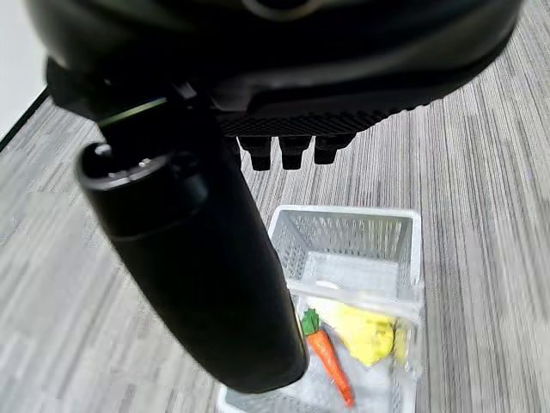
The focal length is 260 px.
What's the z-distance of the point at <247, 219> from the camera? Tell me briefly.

Roughly 6.7 centimeters.

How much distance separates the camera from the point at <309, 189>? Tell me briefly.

That's 82.6 centimeters.

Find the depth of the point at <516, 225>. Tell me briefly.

Maybe 59.1 centimeters.

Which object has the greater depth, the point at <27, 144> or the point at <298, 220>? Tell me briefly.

The point at <27, 144> is deeper.

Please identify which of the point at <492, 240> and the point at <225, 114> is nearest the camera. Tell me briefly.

The point at <225, 114> is nearer the lens.

